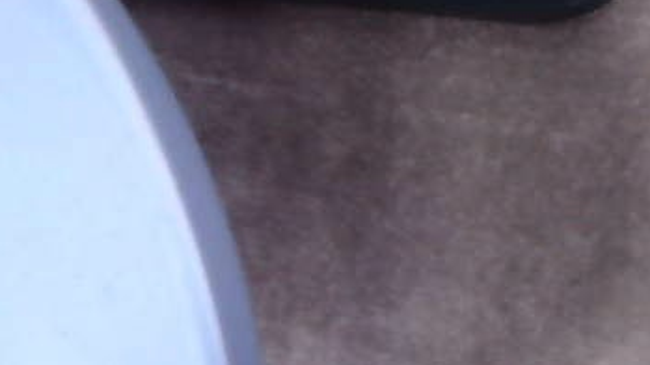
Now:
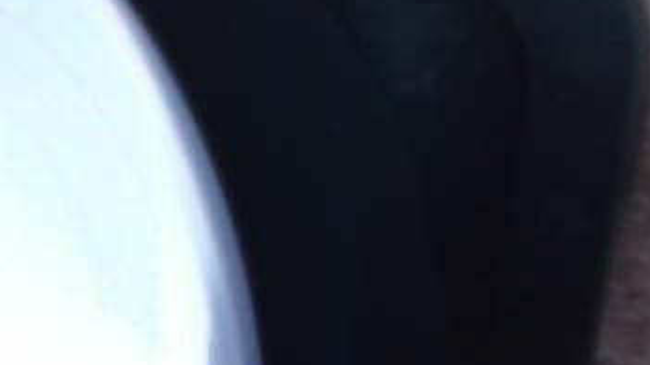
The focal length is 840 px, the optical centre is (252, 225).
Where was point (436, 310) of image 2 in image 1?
out of view
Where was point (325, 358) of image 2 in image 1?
out of view
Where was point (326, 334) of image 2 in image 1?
out of view
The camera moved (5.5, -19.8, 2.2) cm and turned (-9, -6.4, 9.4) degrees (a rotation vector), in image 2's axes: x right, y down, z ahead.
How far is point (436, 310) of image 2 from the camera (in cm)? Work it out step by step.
In image 1: out of view, so can't triangulate
Depth by eye ~ 11.7 cm
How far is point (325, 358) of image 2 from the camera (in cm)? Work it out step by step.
In image 1: out of view, so can't triangulate
Depth by eye ~ 12.8 cm
